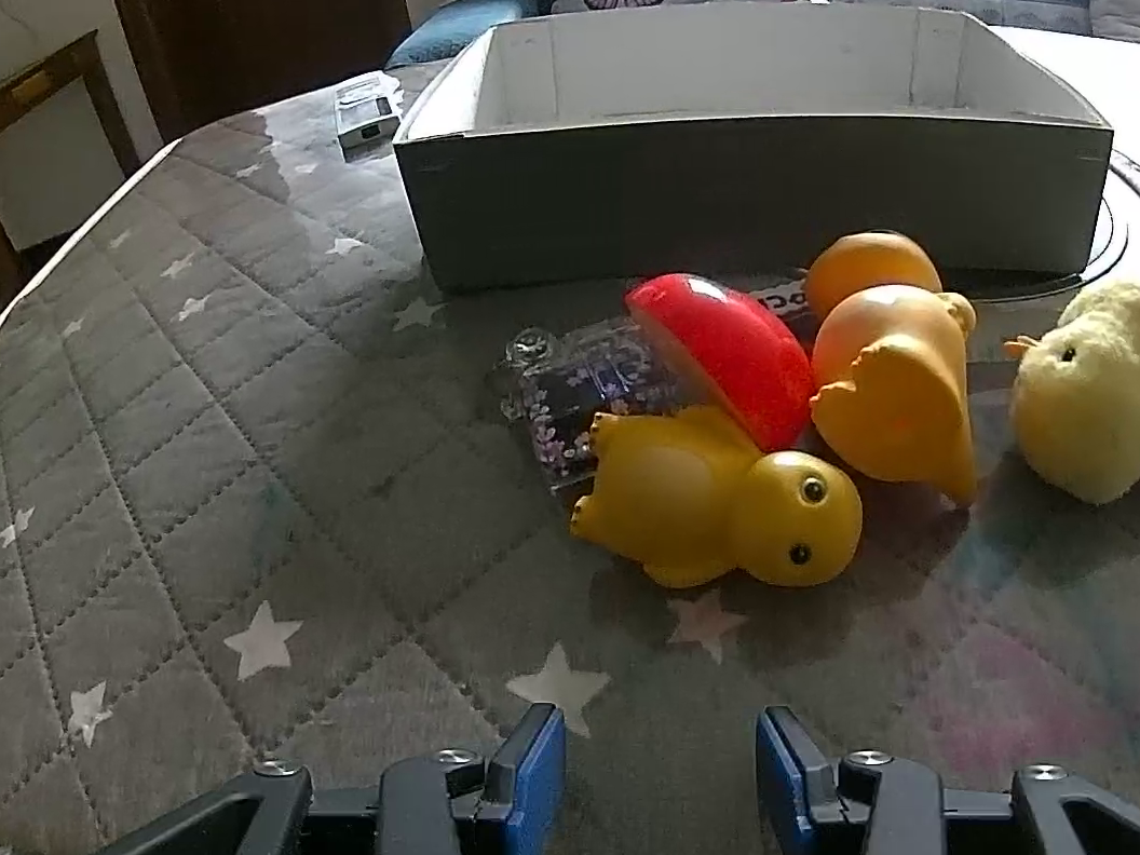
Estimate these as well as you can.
- The length of the yellow toy located at (688,499) is what? I need it in centimeters. Roughly is fine. Answer in JSON.
- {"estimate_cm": 7}
- Quick check: width of the yellow toy located at (688,499)? I need it in centimeters. Roughly is fine. Answer in JSON.
- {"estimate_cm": 4}
- camera to the red rounded toy located at (706,328) distance pls
I need it in centimeters. Roughly is fine. Answer in JSON.
- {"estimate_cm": 19}
- Who is nearer to the camera, the yellow toy located at (688,499) or the box located at (615,144)? Answer in JSON.
- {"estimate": "yellow toy"}
